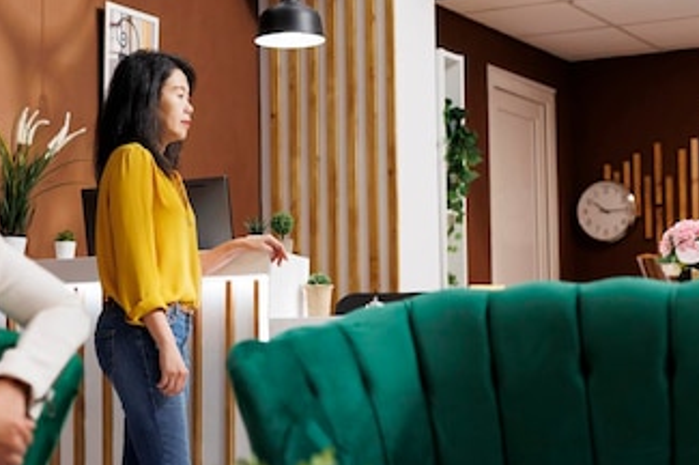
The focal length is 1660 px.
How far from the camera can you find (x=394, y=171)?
827 centimetres

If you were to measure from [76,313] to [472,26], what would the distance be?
24.7 feet

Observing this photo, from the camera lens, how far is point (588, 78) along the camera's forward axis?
11646mm

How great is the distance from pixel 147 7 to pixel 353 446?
4.89 metres

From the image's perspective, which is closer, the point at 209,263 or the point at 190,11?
the point at 209,263

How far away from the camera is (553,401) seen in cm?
332

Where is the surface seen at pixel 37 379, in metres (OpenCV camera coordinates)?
(-0.50, 0.23, 2.63)

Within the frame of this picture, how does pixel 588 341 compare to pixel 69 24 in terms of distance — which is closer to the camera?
pixel 588 341

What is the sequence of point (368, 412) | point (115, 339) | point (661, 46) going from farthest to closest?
point (661, 46) → point (115, 339) → point (368, 412)

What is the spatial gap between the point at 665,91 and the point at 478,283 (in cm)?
221

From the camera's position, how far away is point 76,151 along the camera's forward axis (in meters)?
7.23

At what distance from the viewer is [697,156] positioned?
11215 mm

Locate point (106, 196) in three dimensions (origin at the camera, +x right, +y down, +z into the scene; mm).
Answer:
(-586, -86, 4000)

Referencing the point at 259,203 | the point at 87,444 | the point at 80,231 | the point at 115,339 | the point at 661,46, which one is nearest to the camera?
the point at 115,339

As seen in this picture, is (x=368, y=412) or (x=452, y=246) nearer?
(x=368, y=412)

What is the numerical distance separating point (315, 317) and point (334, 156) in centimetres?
338

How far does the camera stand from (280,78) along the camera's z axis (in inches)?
337

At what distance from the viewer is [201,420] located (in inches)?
195

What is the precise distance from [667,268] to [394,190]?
8.04ft

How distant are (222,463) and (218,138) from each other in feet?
11.6

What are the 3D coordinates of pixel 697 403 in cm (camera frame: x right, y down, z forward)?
(68, 33, 325)

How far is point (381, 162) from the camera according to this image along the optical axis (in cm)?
832

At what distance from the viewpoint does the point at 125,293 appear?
3959 millimetres
